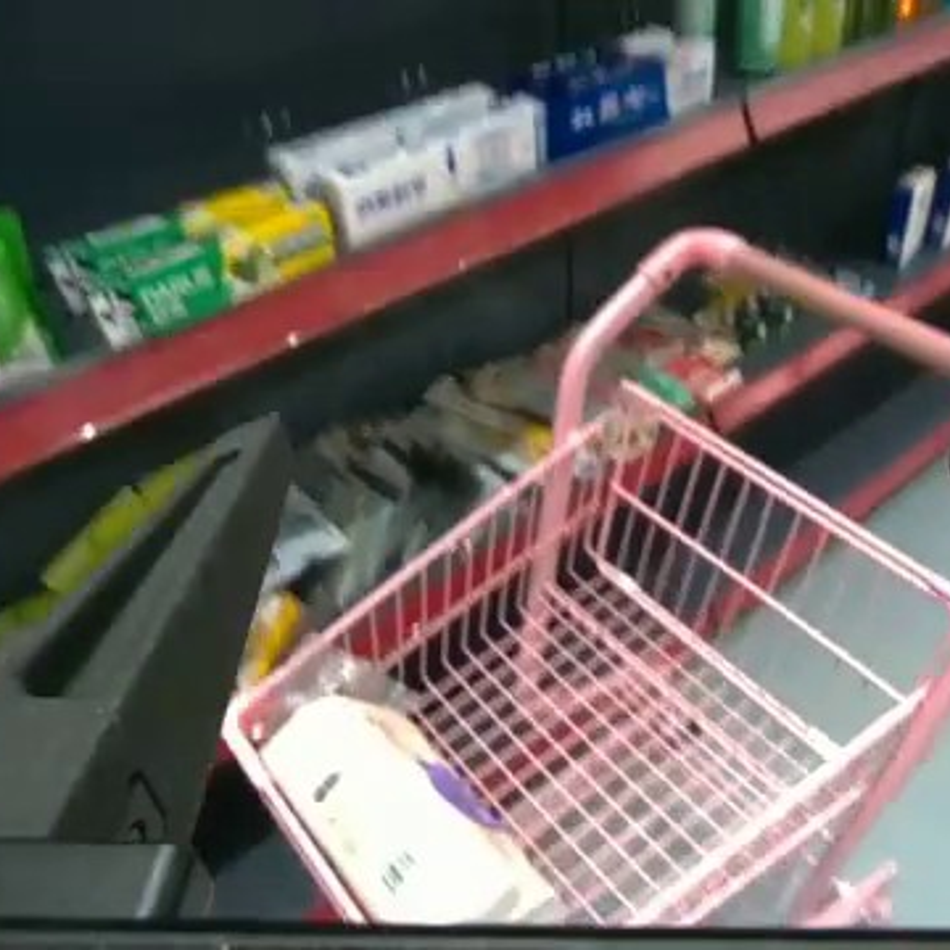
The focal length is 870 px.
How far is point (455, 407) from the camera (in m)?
1.15
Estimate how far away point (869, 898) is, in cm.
96.4
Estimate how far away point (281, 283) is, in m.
0.70
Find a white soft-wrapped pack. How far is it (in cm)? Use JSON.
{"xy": [383, 792], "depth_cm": 55.0}
